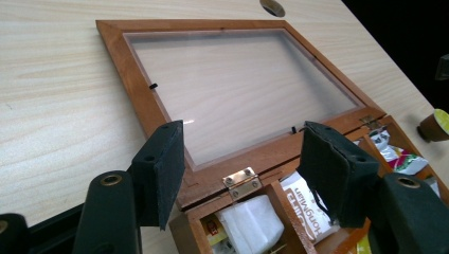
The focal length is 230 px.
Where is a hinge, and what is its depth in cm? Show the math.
Location: (241, 182)
Opposite edges: (237, 171), (247, 194)
Size in pixels = √((247 − 237)² + (194 − 171)²) = 25 px
True size ≈ 1.6 cm
Distance from the camera = focal length × true size ÷ size in pixels = 230 × 1.6 ÷ 25 = 14.7 cm
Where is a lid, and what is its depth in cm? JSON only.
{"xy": [247, 82], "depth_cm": 27.2}
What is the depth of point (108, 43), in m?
0.199
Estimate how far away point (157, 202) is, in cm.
7.2
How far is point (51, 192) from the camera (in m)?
0.150
